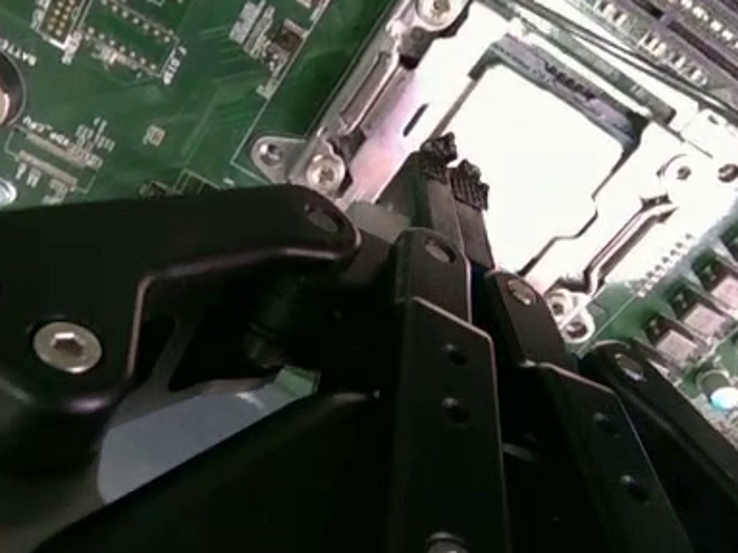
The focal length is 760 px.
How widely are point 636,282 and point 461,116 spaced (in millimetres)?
69

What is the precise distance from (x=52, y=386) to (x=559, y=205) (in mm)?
136

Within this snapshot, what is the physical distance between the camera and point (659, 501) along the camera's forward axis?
84mm

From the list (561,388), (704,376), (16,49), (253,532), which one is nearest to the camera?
(253,532)

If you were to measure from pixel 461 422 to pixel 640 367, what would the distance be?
1.94 inches

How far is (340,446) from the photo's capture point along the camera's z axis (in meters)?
0.082

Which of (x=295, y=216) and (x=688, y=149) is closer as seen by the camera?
(x=295, y=216)

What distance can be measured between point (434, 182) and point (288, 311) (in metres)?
0.052

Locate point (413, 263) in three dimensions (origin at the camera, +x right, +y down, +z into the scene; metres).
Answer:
(0.007, -0.002, 0.114)

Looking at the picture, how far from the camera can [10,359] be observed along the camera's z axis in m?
0.068

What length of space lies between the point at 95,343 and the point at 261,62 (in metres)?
0.111

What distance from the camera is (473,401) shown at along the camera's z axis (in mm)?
87

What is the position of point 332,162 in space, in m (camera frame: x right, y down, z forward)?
(-0.008, -0.026, 0.175)

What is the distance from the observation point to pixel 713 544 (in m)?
0.096

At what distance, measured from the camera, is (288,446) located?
79 millimetres

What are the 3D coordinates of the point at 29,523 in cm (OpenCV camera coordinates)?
(-3.0, 2.1, 6.7)

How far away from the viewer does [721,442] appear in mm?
109

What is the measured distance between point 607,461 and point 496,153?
3.88 inches

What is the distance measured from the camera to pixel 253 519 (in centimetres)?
7.0

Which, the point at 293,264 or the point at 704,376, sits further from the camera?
the point at 704,376

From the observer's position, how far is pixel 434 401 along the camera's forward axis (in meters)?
0.084

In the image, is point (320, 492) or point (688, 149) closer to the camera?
point (320, 492)

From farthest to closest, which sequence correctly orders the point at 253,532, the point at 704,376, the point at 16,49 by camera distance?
1. the point at 704,376
2. the point at 16,49
3. the point at 253,532
